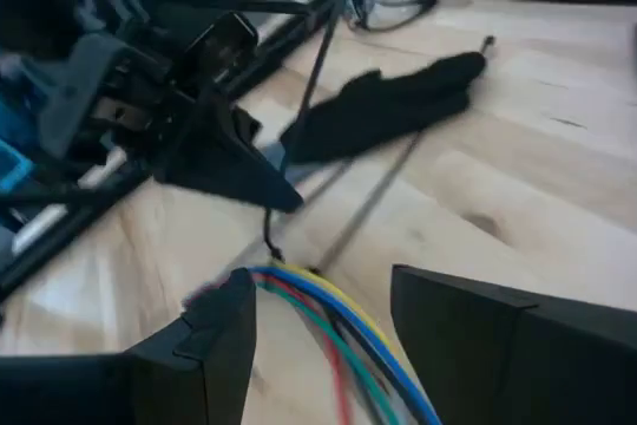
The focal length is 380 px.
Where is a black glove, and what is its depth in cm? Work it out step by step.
Pixel: (381, 110)
Edges: (285, 144), (485, 64)
Apparent span = sqrt((485 - 285)^2 + (144 - 64)^2) = 215 px
True span ≈ 19.8 cm
Depth = focal length * true span / apparent span = 380 * 19.8 / 215 = 35.0 cm
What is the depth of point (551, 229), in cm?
22.6
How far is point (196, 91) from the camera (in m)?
0.210
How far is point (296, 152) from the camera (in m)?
0.389
